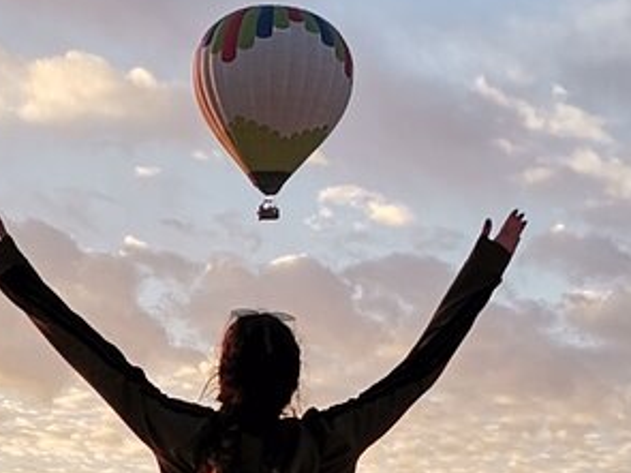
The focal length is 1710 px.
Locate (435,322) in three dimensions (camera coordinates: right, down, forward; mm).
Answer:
(361, 258, 5162)

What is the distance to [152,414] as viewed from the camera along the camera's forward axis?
15.6ft

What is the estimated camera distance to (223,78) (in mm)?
24139

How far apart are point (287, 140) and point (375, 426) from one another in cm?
1878

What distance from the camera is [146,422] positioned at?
15.7 ft

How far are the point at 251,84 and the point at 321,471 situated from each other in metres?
19.5

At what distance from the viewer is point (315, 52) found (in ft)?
79.1

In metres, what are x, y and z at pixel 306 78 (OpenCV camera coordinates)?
(-0.12, -2.20, 23.79)

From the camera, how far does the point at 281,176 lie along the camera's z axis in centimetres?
2389

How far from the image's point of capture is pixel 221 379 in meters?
4.71

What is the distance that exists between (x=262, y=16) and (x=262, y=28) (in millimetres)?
488

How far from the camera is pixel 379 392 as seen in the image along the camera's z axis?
4.89m

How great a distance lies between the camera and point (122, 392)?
4796mm

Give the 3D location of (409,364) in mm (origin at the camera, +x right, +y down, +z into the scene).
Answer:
(275, 375, 4994)

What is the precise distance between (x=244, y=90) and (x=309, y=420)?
1952 cm

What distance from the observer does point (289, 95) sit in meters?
23.6
